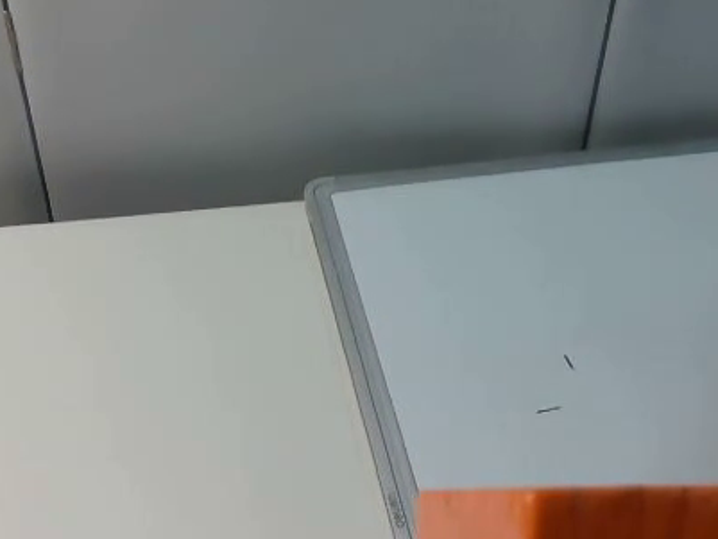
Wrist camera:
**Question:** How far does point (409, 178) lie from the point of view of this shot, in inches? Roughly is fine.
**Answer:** 31 in

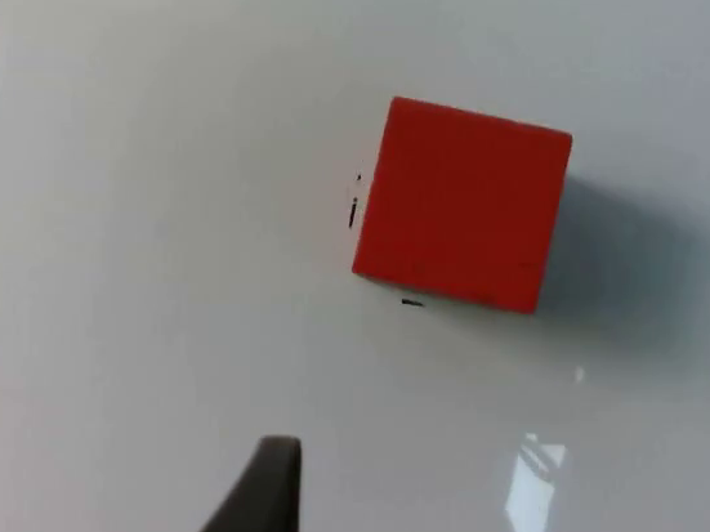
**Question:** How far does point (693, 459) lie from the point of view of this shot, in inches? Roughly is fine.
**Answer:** 10 in

